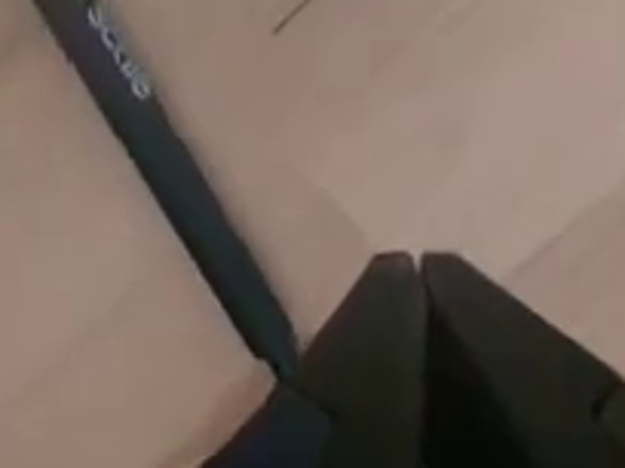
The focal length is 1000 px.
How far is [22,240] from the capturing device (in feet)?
0.521

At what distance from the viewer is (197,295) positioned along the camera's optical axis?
0.165 m

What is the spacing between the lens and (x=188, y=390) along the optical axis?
6.70 inches

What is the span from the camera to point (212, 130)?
0.514ft

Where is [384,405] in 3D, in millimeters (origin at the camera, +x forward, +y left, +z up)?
(71, -5, -12)

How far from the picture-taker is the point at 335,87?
156 mm

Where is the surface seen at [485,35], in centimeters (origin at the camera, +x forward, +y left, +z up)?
(15.6, -2.7, 3.2)

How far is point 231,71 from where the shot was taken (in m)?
0.154

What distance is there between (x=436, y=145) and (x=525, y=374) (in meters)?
0.089

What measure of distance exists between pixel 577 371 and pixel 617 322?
0.104 metres

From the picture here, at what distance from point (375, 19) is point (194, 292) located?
5.3 centimetres

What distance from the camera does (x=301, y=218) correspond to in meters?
0.163

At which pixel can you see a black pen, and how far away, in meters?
(71,13), 0.148 meters

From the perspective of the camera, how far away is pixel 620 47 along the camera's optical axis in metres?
0.159

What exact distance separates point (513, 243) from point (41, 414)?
8.4 cm
